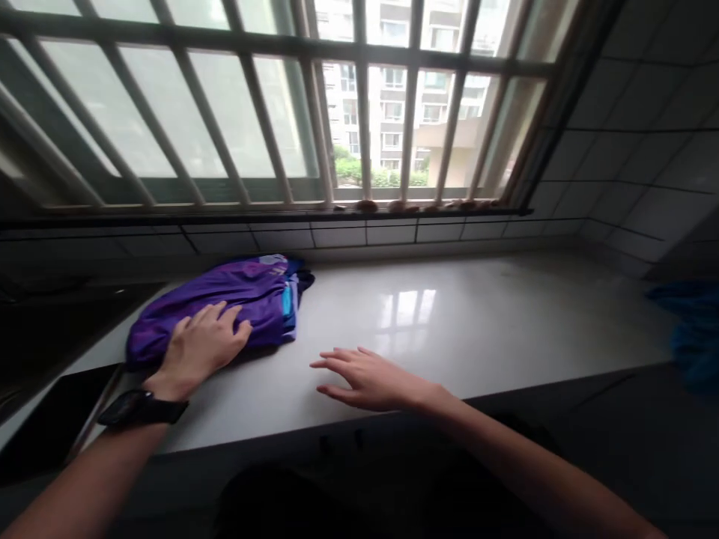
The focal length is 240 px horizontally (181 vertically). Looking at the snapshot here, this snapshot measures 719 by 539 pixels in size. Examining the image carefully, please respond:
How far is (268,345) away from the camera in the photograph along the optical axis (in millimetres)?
427

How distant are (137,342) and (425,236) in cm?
67.8

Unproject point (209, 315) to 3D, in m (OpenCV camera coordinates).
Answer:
(-0.225, 0.094, 0.391)

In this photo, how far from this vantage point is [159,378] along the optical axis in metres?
0.30

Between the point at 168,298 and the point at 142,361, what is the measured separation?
0.14 metres

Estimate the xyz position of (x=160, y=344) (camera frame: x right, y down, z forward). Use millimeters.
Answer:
(-307, 155, 410)

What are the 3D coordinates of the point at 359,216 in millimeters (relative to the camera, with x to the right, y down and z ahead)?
(3, -187, 647)

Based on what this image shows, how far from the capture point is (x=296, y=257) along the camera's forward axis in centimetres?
70.6

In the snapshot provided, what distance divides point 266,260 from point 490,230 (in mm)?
661

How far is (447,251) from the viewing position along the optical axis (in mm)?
723

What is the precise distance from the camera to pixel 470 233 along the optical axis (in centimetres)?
71.2

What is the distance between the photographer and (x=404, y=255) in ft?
2.38

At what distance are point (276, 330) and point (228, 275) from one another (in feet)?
0.66

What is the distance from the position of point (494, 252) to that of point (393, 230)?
1.124ft

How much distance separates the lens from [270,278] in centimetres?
53.2

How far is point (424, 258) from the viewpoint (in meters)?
0.72

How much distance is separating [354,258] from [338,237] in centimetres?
9.3

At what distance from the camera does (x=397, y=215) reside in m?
0.65
